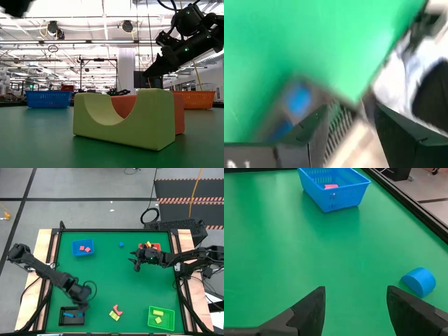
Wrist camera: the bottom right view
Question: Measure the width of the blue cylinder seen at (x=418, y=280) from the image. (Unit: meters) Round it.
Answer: ~0.04m.

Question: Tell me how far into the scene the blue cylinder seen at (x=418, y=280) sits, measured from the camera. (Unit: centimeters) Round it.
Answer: ~23cm.

